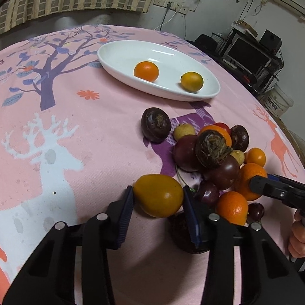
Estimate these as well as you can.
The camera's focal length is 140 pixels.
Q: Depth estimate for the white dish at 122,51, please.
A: 26.6 centimetres
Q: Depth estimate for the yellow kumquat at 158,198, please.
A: 10.0 centimetres
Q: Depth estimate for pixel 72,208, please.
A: 10.3 centimetres
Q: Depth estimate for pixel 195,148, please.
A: 12.3 centimetres
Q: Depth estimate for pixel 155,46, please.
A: 31.1 centimetres
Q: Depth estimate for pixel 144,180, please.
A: 11.1 centimetres
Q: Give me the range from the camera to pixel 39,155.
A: 11.6 centimetres
